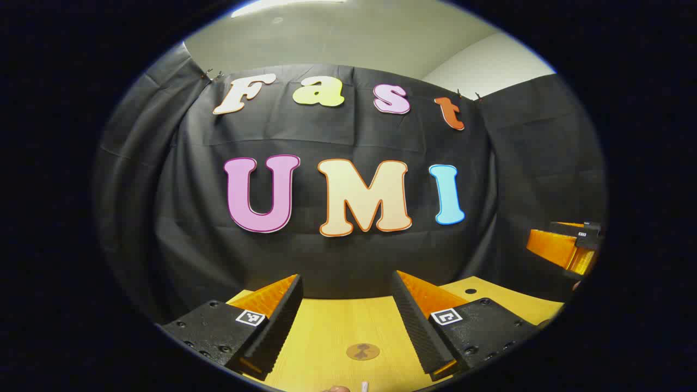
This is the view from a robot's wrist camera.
**Could you tell me how far apart the surface at <254, 297> and the surface at <338, 129> really are?**
About 673 mm.

**What's the depth to the surface at <301, 230>?**
About 584 mm.

**Please tell me the depth of the surface at <446, 194> as seen from the camera.**
About 679 mm.

**Work out how far the surface at <446, 115> is from the camera's viewpoint.**
About 744 mm.

**Is the surface at <338, 129> less than 910 mm out from the lens?**
Yes.

**Of the two, the surface at <475, 126> and the surface at <367, 207>, which one is farther back?**
The surface at <475, 126>.

**I'm wondering how far the surface at <446, 194> is from the surface at <446, 115>.**
About 512 mm.

